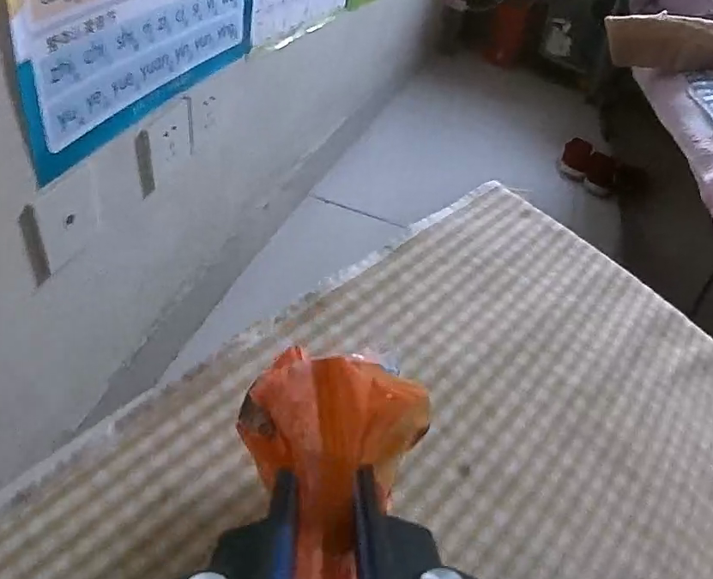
How far into the scene is the point at (572, 46), counting from the camera? Report lengths in cm.
195.9 cm.

Distance of the point at (287, 99) from the lens? Report lengths in cm.
88.5 cm.

What's farther from the viewpoint: the point at (705, 177) or the point at (404, 187)?
The point at (404, 187).

The point at (314, 164) — depth? Report lengths in cm.
113.2 cm.

What's the range from the camera to the point at (293, 16)? Report lengths in cm.
77.6 cm.

what is distance of the point at (403, 6) to the camera
Report lengths in cm.
135.3 cm.

Roughly how far is the point at (404, 187) from the point at (572, 46) in the actual scene? Report lengths in cm.
135.4 cm.

Taking depth into account, what's the distance between the point at (314, 164) and the point at (293, 16)? Report lengths in cm.
39.6 cm.

